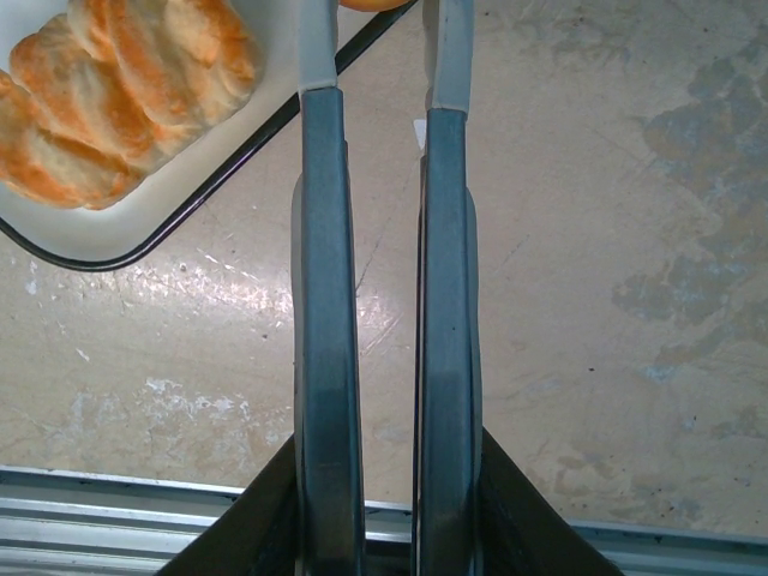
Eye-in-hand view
**Question:** Would tapping the loaf at (124, 81) from the left move it closer to the middle of the image?
[1] yes [2] no
**Answer:** [1]

**Question:** Which side of the gripper, left or right, faces away from the loaf at (124, 81) in the camera image?
[1] left [2] right
**Answer:** [2]

